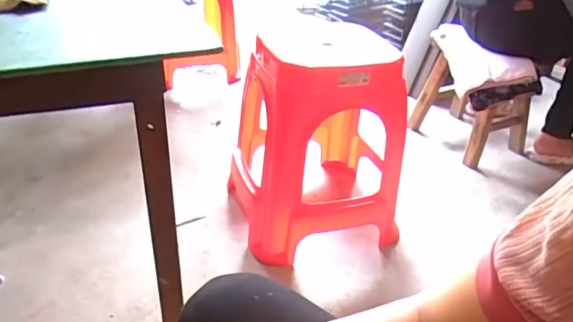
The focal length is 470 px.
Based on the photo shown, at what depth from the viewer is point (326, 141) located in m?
1.459

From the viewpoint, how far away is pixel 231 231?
1210 millimetres

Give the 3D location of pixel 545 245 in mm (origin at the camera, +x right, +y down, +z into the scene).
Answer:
(148, 48, 270)

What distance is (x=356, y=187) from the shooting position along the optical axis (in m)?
1.387

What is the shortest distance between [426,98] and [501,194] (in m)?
0.453

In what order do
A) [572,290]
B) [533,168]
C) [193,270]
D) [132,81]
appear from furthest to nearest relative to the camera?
[533,168] → [193,270] → [132,81] → [572,290]

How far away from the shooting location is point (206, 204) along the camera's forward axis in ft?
4.342

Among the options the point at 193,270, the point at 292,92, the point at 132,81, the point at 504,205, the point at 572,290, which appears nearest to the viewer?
the point at 572,290

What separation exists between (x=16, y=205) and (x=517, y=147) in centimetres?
162.2

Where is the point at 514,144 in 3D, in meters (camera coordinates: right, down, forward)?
(0.830, -0.060, 1.716)

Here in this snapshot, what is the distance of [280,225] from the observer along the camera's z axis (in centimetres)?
115.8

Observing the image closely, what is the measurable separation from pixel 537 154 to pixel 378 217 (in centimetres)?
84.1

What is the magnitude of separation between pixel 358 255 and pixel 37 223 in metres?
0.797

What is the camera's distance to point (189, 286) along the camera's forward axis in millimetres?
1051

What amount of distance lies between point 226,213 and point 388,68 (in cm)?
62.6

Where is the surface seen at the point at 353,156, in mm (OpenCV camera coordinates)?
(201, -15, 1419)

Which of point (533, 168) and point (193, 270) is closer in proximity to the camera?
point (193, 270)

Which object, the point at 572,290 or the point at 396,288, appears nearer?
the point at 572,290

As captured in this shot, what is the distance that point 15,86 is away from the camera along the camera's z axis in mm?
522

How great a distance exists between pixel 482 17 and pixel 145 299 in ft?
3.902

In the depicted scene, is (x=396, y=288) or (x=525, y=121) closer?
(x=396, y=288)

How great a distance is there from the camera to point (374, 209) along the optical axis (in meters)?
1.135

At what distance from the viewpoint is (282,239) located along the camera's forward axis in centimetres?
114.6
